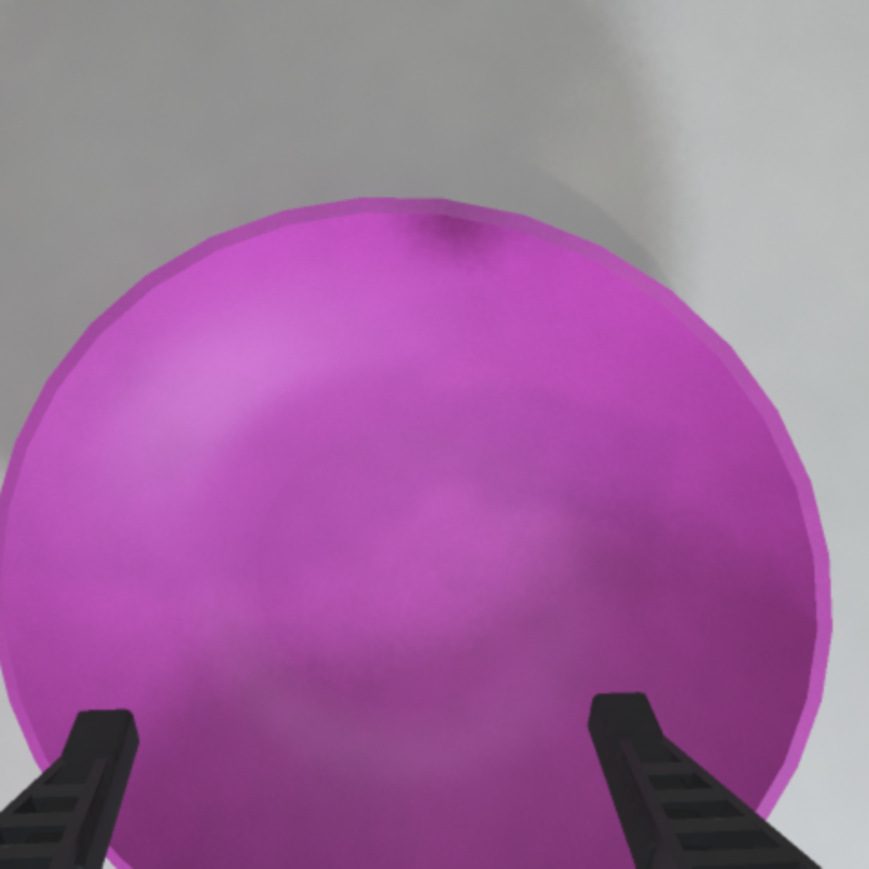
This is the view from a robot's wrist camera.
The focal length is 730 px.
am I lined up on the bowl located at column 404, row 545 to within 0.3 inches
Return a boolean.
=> false
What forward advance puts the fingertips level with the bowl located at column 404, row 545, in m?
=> Looking down the gripper's axis, the fingertips are behind the bowl located at column 404, row 545 by 0.07 meters.
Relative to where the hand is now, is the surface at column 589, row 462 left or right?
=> In this image, the surface at column 589, row 462 sits on the gripper's right.
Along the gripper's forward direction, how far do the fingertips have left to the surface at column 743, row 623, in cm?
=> Only counting the approach direction, the surface at column 743, row 623 is forward of the fingertip plane by 3 centimeters.
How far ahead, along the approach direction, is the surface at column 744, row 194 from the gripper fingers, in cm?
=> Along where the gripper points, the separation between its tips and the surface at column 744, row 194 is 9 centimeters.
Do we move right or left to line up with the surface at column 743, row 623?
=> The surface at column 743, row 623 is positioned to the gripper's right.
